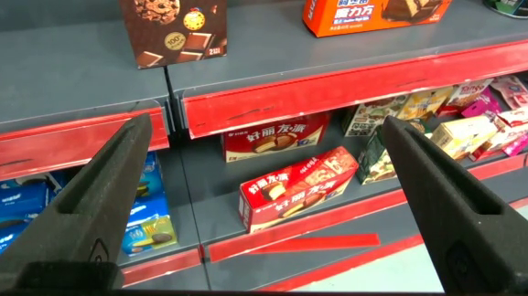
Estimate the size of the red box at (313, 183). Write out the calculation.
True size ≈ 25.6 cm
Endpoints: (239, 211), (356, 167)
Size in the image = √((356 − 239)² + (211 − 167)²) = 125 px
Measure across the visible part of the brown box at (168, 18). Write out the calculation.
True size ≈ 8.2 cm
Endpoints: (124, 18), (225, 18)
Size in the image = 225 − 124 = 101 px
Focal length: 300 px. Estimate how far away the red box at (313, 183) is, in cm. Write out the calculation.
Depth = focal length × true size ÷ size in the image = 300 × 25.6 ÷ 125 = 61.4 cm
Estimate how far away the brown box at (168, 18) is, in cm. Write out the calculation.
Depth = focal length × true size ÷ size in the image = 300 × 8.2 ÷ 101 = 24.4 cm
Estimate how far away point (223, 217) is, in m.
0.61
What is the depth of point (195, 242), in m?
0.58
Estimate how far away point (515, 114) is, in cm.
69.5
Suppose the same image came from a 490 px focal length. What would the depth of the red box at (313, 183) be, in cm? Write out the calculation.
Depth = focal length × true size ÷ size in the image = 490 × 25.6 ÷ 125 = 100.4 cm
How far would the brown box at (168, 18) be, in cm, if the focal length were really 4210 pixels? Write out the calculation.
Depth = focal length × true size ÷ size in the image = 4210 × 8.2 ÷ 101 = 341.8 cm
